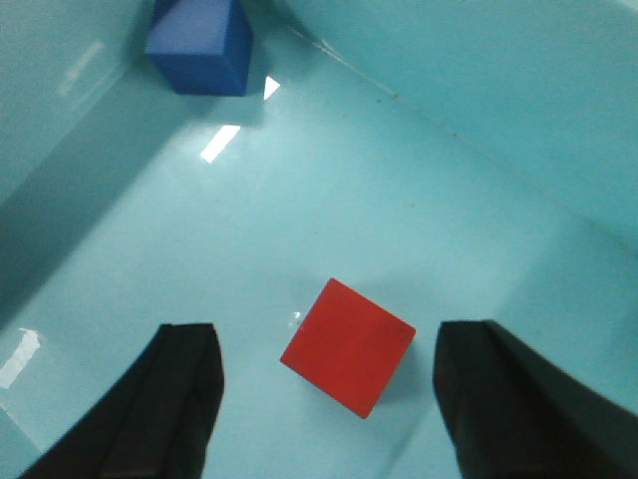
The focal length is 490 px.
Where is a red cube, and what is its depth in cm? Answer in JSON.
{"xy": [348, 345], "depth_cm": 17.0}
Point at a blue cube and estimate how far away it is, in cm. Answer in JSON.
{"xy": [200, 45], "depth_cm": 21.5}
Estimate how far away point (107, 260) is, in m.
0.23
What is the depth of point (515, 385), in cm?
8.6
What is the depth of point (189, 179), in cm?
23.6
